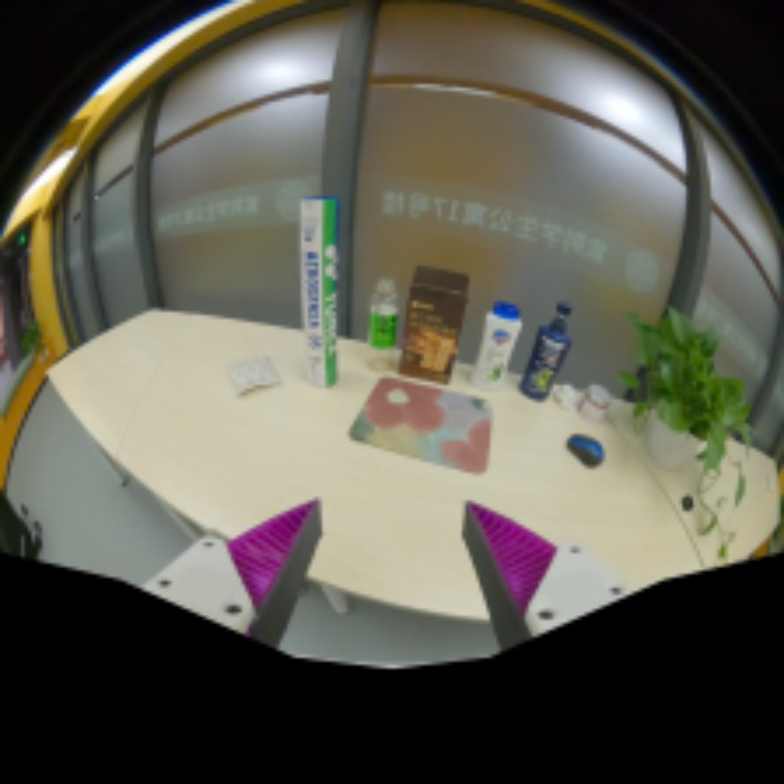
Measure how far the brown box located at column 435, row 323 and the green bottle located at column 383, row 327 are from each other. Approximately 11.2cm.
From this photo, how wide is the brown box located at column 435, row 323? I'd put it at 11.4cm.
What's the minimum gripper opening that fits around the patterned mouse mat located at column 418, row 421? Roughly 24.8cm.
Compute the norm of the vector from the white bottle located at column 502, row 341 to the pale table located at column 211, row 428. The distance is about 61.5cm.
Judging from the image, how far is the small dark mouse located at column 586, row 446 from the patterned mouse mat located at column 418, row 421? It comes to 34.9cm.
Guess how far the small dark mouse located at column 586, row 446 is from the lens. That's 51.7cm.
